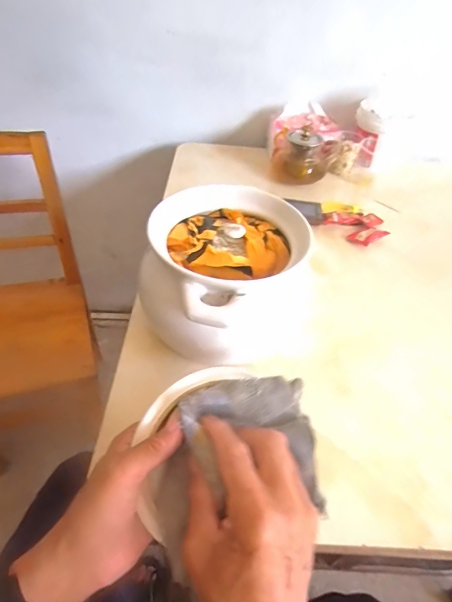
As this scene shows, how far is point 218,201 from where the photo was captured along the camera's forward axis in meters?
0.46

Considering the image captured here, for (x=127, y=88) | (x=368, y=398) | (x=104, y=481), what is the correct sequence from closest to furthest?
(x=104, y=481) → (x=368, y=398) → (x=127, y=88)

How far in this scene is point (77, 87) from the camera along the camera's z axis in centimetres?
84.9

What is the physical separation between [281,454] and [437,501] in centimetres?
22.1

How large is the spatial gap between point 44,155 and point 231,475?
75.0 cm

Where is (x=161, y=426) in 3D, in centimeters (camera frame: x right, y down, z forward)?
(-5.2, 10.1, 29.3)

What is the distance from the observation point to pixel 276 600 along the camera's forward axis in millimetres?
221

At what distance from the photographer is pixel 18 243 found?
86.6 centimetres

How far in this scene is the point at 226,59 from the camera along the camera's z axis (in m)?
0.81

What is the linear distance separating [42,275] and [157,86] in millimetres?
547

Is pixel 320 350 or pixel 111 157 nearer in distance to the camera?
pixel 320 350

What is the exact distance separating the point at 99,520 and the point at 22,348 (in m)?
0.64

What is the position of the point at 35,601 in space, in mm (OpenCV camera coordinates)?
(-132, 208, 253)

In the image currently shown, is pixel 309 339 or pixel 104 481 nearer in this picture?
pixel 104 481

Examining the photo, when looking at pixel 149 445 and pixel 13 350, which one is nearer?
pixel 149 445

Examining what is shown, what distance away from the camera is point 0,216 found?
0.82 metres

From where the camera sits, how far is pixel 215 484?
257mm

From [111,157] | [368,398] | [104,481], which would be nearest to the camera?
[104,481]

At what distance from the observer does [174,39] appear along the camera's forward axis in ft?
2.53

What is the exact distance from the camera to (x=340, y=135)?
78.0 cm

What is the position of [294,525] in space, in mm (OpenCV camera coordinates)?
(43, 143, 232)

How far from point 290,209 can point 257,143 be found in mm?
562

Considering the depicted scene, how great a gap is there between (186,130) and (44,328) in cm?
62.7
